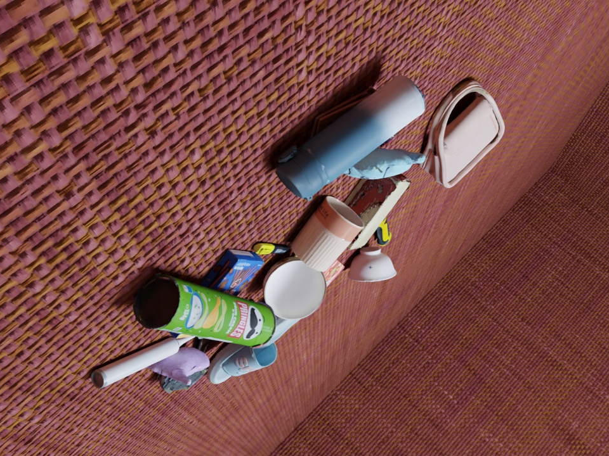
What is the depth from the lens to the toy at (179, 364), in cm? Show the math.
Edge pixels: (149, 367), (209, 361)
Physical size parallel to the image plane ≈ 9.6 cm
Size in pixels = sqrt((209 - 149)^2 + (367 - 361)^2) = 60 px
Focal length ≈ 580 px
Distance = focal length * physical size / size in pixels = 580 * 9.6 / 60 = 92.8 cm
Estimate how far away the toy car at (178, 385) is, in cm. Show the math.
Edge pixels: (158, 378), (206, 373)
Physical size parallel to the image plane ≈ 8.2 cm
Size in pixels = sqrt((206 - 158)^2 + (378 - 373)^2) = 48 px
Distance = focal length * physical size / size in pixels = 580 * 8.2 / 48 = 99.1 cm
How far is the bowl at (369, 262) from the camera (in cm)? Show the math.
Edge pixels: (348, 272), (396, 272)
Physical size parallel to the image plane ≈ 11.6 cm
Size in pixels = 396 - 348 = 48 px
Distance = focal length * physical size / size in pixels = 580 * 11.6 / 48 = 140.2 cm
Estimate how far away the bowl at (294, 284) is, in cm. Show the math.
Edge pixels: (263, 287), (326, 287)
Physical size parallel to the image plane ≈ 11.2 cm
Size in pixels = 326 - 263 = 63 px
Distance = focal length * physical size / size in pixels = 580 * 11.2 / 63 = 103.1 cm
